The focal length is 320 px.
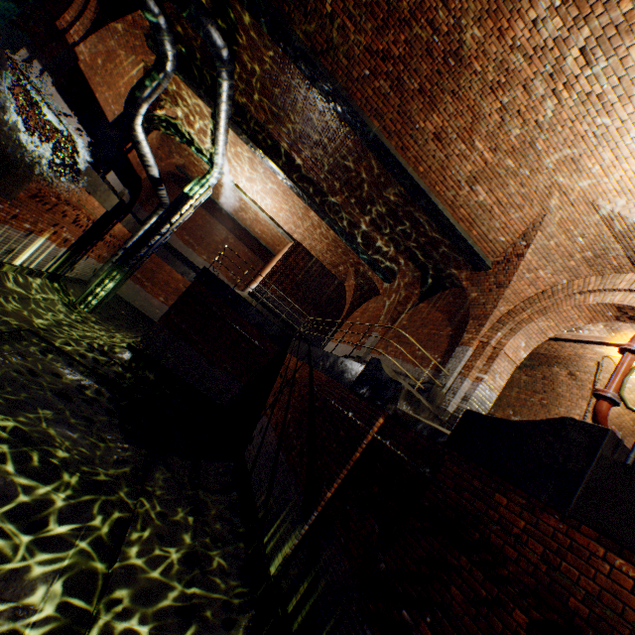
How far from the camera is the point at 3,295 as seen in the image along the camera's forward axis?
976cm

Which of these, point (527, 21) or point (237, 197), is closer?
point (527, 21)

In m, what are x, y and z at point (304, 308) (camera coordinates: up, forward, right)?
(0.52, 17.36, -0.73)

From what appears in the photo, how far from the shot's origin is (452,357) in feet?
29.3

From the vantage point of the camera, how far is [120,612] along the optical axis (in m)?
4.18

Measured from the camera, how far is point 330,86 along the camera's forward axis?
720 centimetres

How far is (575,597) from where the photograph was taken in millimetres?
2693

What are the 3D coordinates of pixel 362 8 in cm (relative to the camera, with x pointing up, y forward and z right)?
(569, 584, 83)

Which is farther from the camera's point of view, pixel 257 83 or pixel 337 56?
pixel 257 83

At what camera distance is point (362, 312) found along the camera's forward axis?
664 inches

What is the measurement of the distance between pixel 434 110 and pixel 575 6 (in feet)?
8.73

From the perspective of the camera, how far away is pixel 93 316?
621 inches

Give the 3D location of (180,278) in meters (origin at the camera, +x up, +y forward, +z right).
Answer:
(2.77, 22.44, -9.71)

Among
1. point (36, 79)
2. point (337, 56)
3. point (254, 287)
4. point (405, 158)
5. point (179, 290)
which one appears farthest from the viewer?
point (179, 290)

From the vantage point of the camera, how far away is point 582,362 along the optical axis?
394 inches

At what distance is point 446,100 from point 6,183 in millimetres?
10979

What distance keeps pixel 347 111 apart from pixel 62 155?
8.26m

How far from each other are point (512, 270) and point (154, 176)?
48.8 feet

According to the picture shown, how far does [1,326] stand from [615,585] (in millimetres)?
12670

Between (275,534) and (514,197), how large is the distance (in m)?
8.72

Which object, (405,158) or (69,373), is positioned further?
(69,373)

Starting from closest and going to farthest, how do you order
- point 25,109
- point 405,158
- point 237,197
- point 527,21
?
point 527,21 < point 405,158 < point 25,109 < point 237,197

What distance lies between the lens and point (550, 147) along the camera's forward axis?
227 inches
